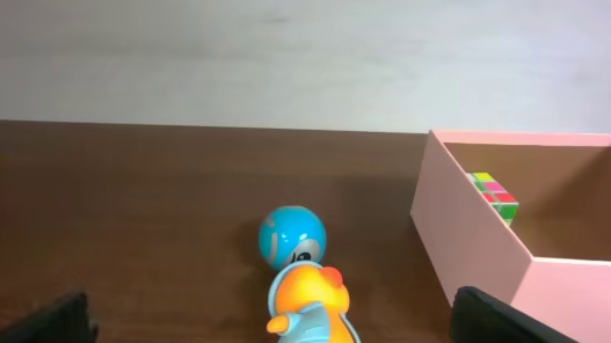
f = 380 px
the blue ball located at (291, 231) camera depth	31 cm
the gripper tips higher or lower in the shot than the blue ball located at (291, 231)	lower
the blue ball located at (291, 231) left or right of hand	right
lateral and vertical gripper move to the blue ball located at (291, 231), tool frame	right: 1 cm, down: 11 cm
